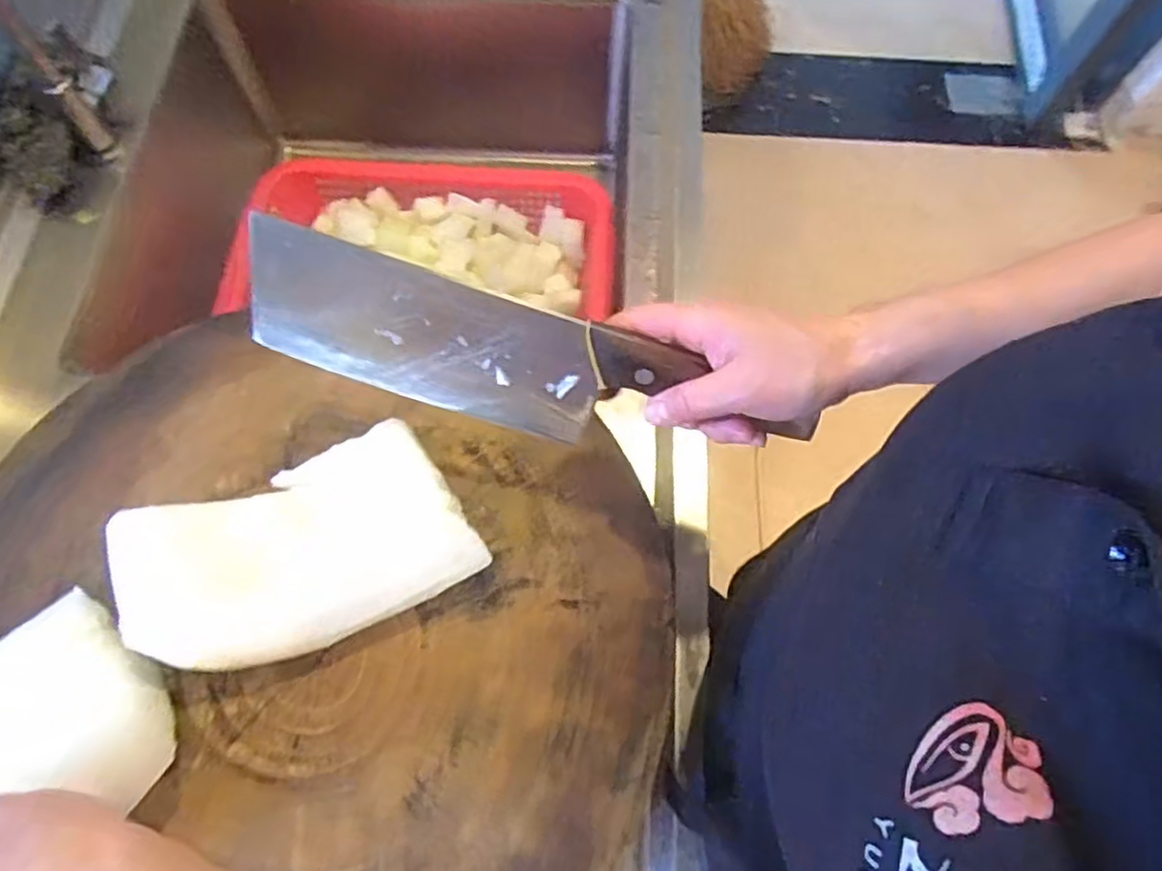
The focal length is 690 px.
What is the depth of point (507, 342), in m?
0.381
